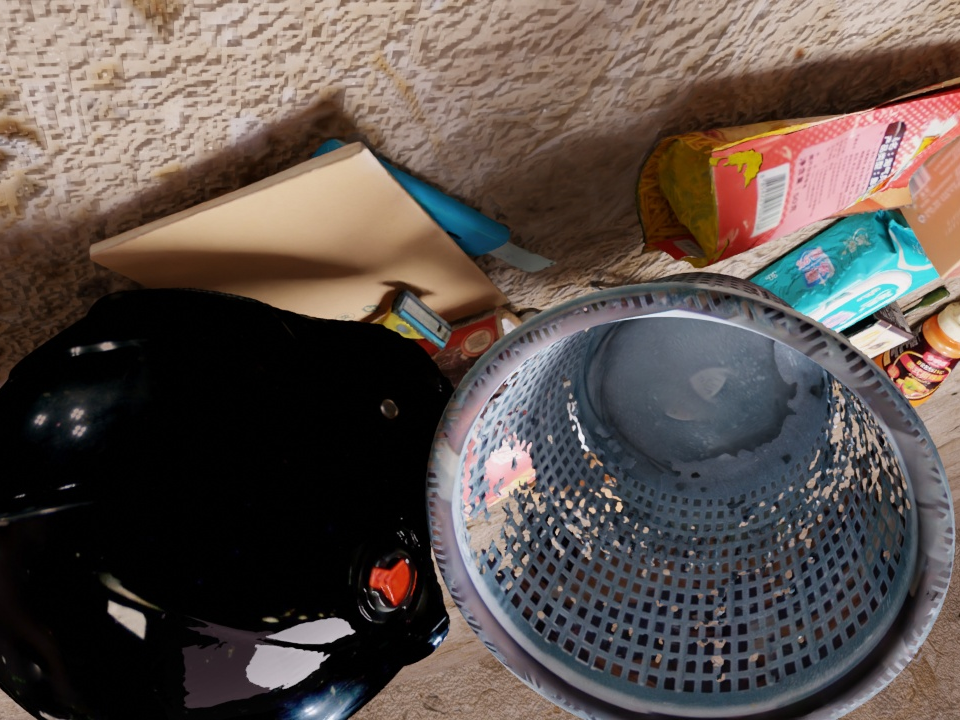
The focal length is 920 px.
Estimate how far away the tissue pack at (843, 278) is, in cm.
69.4
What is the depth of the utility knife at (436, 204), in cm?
50.3
